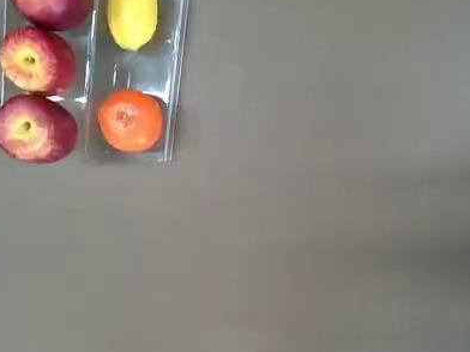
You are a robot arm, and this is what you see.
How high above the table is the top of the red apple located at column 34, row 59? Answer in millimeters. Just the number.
113
